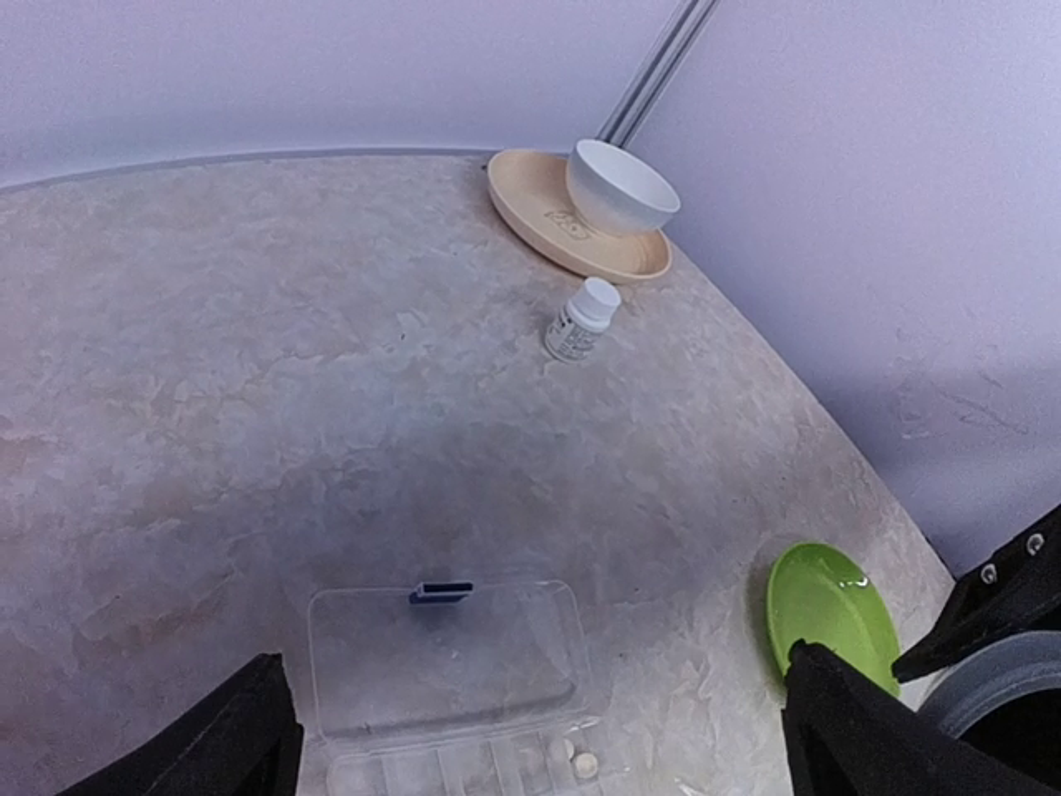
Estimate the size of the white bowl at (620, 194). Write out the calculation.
Physical size: about 10.9 cm
Opposite edges: (567, 168), (669, 219)
Size in pixels = sqrt((669 - 567)^2 + (219 - 168)^2) = 114 px
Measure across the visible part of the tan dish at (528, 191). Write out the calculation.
Physical size: about 18.9 cm
Opposite edges: (491, 160), (647, 278)
Size in pixels = sqrt((647 - 491)^2 + (278 - 160)^2) = 196 px
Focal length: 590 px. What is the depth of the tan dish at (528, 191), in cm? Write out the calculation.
Depth = focal length * physical size / size in pixels = 590 * 18.9 / 196 = 56.9 cm
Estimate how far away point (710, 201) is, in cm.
69.6
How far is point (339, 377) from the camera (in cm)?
32.3
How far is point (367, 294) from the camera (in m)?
0.375
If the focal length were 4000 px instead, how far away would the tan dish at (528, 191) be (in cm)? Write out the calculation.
Depth = focal length * physical size / size in pixels = 4000 * 18.9 / 196 = 385.7 cm
